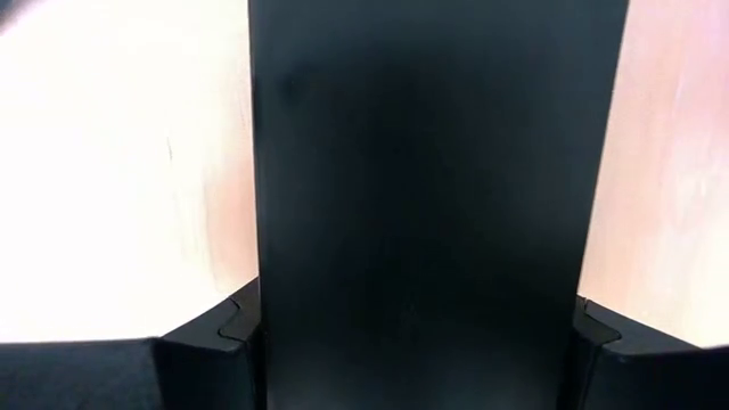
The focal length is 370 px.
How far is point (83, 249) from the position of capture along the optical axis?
105mm

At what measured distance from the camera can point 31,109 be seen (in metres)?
0.096

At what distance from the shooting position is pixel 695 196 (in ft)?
0.339

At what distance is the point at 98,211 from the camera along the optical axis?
103 millimetres

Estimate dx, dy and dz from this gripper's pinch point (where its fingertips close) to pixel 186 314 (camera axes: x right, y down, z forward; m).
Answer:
(-0.065, 0.013, 0.001)

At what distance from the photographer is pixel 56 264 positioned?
0.106 metres

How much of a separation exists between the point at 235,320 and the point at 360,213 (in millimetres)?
30

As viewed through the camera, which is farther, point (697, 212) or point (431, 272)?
point (697, 212)

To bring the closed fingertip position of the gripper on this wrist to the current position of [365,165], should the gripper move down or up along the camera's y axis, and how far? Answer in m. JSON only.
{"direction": "up", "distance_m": 0.026}

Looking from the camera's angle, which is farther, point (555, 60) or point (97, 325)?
point (97, 325)

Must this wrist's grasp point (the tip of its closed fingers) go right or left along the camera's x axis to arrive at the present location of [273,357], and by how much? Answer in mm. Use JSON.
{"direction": "left", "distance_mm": 27}

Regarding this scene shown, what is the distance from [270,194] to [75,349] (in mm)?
33

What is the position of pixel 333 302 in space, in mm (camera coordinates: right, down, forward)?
(-6, 16, 64)

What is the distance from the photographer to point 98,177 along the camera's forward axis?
0.100 meters

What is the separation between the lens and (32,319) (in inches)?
4.35

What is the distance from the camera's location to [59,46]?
0.092 meters

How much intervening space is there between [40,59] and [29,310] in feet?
0.239

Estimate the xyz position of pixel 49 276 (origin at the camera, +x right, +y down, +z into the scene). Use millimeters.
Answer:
(-93, 20, 107)

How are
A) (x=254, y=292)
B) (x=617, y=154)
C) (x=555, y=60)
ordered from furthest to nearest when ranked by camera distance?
(x=617, y=154) → (x=254, y=292) → (x=555, y=60)

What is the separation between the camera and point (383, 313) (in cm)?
6.4

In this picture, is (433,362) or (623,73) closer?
(433,362)

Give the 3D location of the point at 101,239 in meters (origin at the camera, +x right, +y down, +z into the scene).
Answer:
(-0.076, 0.009, 0.105)

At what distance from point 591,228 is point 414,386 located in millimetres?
73

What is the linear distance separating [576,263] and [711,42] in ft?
0.264

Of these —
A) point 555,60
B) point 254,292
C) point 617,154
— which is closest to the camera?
point 555,60

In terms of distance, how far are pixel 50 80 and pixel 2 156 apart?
2.6 cm

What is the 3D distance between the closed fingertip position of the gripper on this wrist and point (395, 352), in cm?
4.5
